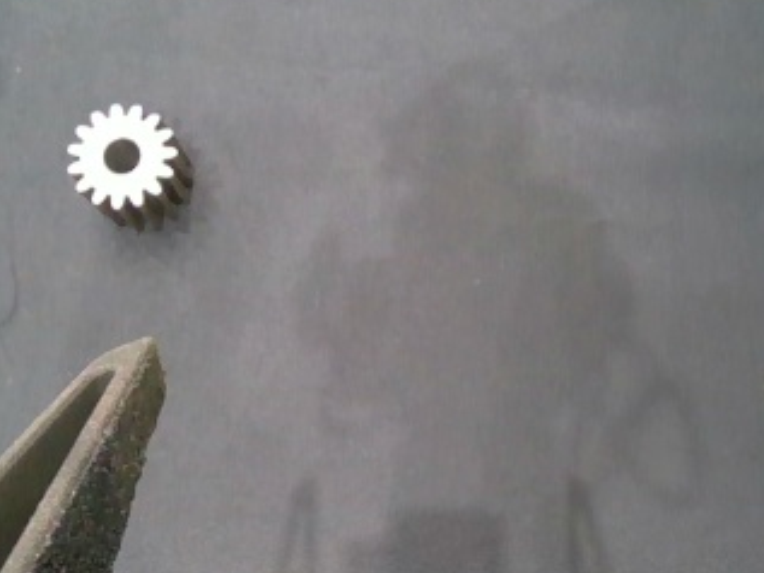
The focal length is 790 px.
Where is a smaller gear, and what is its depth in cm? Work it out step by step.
Pixel: (131, 167)
Edges: (94, 204), (169, 129)
Size in pixels = √((169 - 94)² + (204 - 129)²) = 106 px
Actual size ≈ 4.0 cm
Distance from the camera = focal length · actual size / size in pixels = 790 · 4.0 / 106 = 29.8 cm
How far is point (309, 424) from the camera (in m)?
0.309
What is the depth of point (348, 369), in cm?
31.2
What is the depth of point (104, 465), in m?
0.102
